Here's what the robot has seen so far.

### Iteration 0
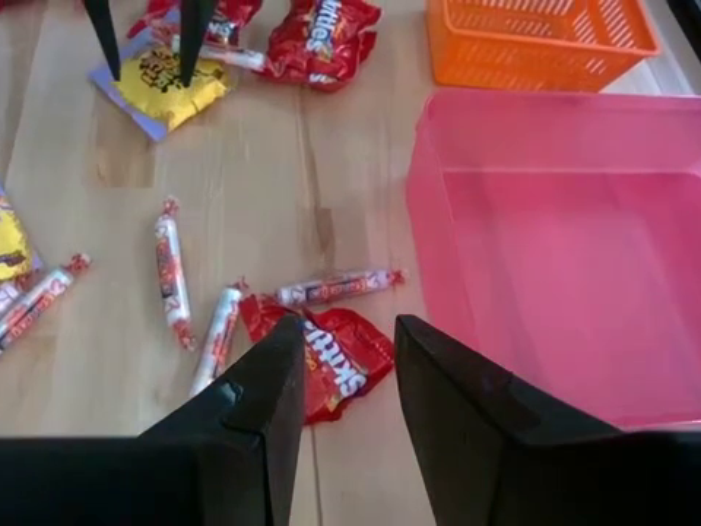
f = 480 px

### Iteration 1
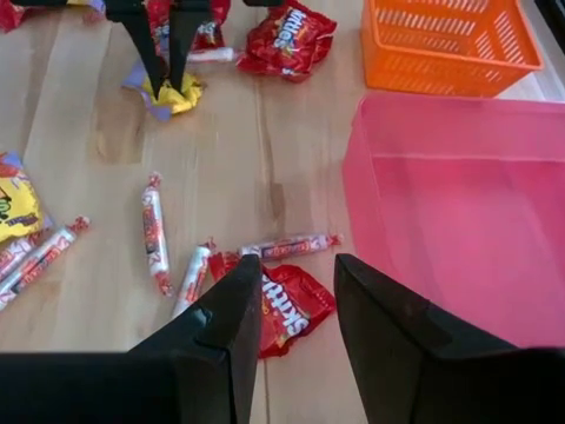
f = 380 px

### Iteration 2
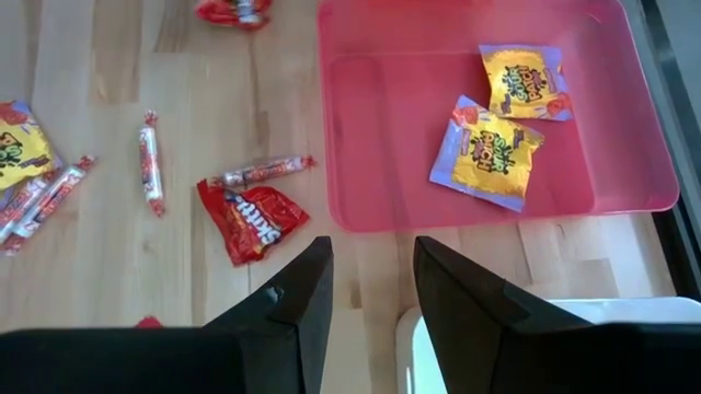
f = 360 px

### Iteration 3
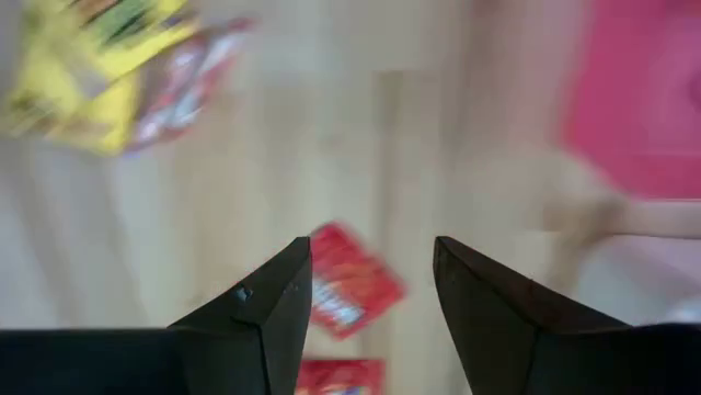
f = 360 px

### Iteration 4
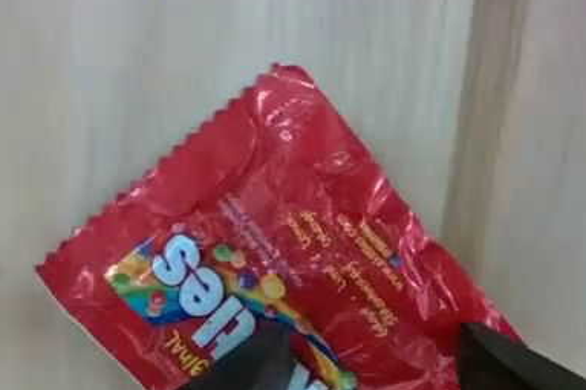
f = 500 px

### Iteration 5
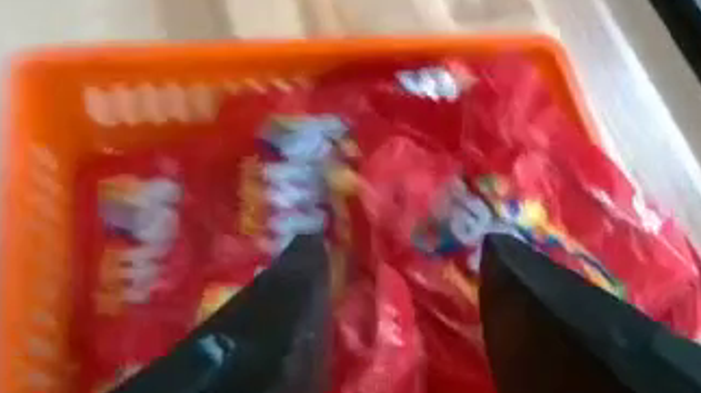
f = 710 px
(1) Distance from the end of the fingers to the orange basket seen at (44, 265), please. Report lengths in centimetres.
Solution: 9.6 centimeters
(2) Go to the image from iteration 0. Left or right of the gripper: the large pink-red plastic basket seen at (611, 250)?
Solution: right
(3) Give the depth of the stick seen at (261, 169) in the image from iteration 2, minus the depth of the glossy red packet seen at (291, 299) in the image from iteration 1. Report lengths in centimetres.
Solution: 4.6 centimeters
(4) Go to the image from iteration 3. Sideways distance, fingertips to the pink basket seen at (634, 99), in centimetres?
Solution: 17.4 centimeters right
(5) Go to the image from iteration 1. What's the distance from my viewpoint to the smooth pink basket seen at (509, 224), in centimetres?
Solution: 31.9 centimeters
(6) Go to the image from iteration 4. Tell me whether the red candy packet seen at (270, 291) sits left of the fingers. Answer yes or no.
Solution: yes
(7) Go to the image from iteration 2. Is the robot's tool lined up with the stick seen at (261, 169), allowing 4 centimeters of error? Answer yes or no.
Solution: no
